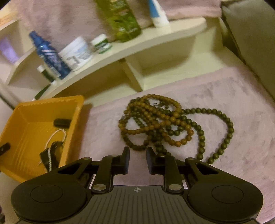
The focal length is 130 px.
The pink cloth @ <232, 96> has a depth from the camera of 0.17 m.
The surface at <79, 55> has a depth from the camera of 0.23 m.
The surface at <94, 70> has a depth from the camera of 0.23 m.
